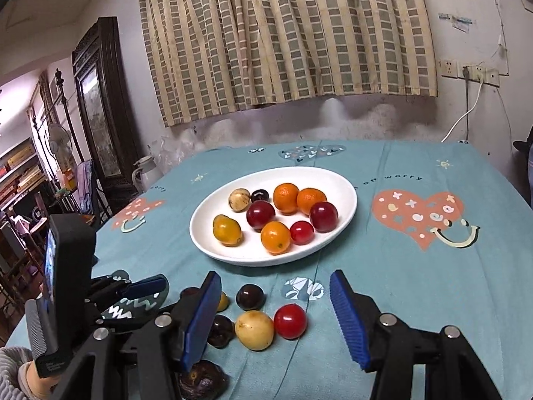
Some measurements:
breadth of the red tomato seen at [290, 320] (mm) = 31
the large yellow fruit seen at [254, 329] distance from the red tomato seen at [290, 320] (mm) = 33
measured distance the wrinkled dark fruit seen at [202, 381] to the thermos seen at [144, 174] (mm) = 1070
